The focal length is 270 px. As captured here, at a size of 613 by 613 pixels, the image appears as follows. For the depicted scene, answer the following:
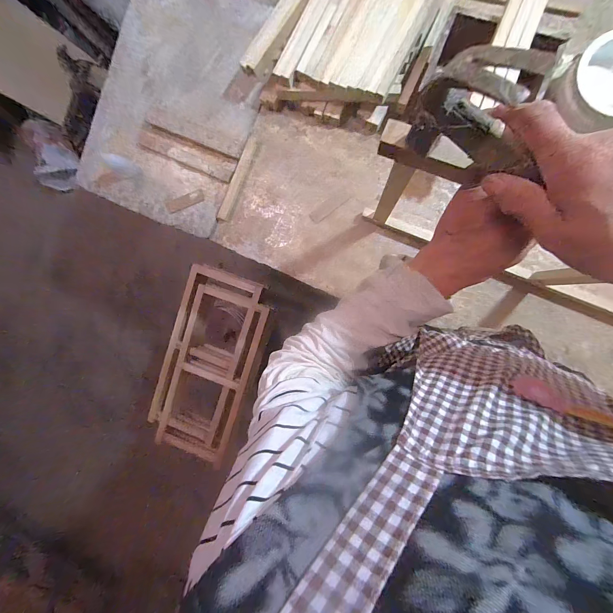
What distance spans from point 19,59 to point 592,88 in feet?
6.17

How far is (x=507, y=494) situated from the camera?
155 mm

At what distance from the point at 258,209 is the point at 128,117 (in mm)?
347

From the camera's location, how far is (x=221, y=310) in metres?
1.12

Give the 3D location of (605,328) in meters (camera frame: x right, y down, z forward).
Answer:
(0.548, 0.040, 0.499)

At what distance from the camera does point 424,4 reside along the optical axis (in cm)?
44.2

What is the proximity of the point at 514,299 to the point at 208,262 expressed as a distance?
0.95m

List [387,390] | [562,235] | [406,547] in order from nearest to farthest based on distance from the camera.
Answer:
1. [406,547]
2. [562,235]
3. [387,390]

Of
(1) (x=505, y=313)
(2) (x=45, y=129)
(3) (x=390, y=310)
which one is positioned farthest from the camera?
(2) (x=45, y=129)

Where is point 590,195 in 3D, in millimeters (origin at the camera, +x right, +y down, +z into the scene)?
(167, -65, 160)

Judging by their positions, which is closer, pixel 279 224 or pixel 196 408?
pixel 279 224

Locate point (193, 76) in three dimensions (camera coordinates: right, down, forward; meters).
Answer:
(-0.240, -0.488, 0.578)

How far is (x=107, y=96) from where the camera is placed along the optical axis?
23.63 inches

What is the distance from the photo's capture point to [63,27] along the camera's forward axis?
1148 millimetres

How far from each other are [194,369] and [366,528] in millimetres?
1008

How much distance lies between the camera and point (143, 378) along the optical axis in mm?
1371

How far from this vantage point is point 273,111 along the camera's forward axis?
0.56 meters

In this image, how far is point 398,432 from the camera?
194mm

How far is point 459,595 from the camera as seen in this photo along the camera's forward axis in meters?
0.12

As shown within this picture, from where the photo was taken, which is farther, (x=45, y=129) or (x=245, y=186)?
(x=45, y=129)

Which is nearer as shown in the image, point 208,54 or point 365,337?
point 365,337

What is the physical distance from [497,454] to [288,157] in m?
0.58
